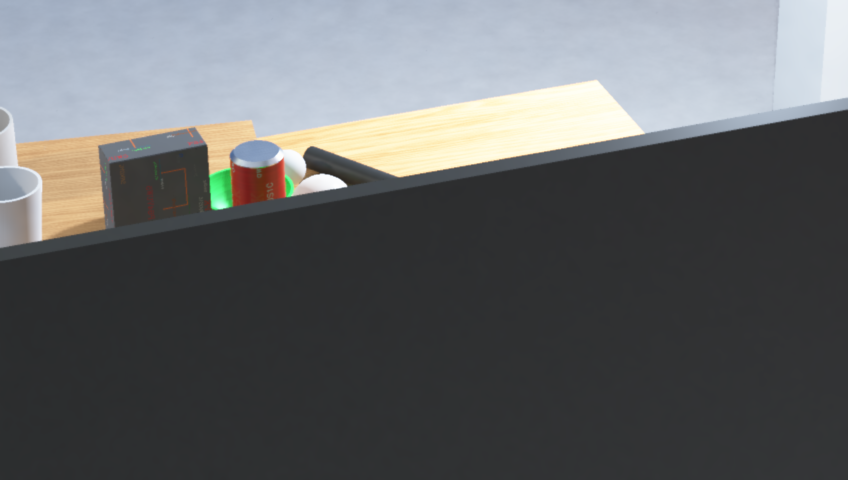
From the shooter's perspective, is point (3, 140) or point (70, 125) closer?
point (3, 140)

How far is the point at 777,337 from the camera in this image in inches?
87.47

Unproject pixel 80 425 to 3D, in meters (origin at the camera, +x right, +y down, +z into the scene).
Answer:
(-0.278, 0.150, 2.024)

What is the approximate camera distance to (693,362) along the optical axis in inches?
86.76

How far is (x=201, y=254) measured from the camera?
1984 mm

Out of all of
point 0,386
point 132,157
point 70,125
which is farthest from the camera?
point 70,125

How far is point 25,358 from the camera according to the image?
6.485ft

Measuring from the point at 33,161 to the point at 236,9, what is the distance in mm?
2120

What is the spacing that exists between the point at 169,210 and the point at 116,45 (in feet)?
7.766

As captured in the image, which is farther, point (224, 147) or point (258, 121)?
point (258, 121)

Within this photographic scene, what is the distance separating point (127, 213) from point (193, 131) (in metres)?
0.100

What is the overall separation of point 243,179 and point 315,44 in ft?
7.391

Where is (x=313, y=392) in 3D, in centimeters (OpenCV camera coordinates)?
(-9.2, 12.7, 208.4)

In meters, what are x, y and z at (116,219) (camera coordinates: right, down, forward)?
(-0.287, -0.019, 2.338)

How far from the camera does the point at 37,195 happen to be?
2.427 metres

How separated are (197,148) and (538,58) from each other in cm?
231.9

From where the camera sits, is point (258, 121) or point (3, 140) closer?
point (3, 140)

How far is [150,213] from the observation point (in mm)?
2349

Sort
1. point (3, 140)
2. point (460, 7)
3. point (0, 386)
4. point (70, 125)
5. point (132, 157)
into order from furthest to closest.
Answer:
point (460, 7) > point (70, 125) > point (3, 140) > point (132, 157) > point (0, 386)

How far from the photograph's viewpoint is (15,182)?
2.471m

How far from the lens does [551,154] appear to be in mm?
2064

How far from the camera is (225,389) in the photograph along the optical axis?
6.738ft

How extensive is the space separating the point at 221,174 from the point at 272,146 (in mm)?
176
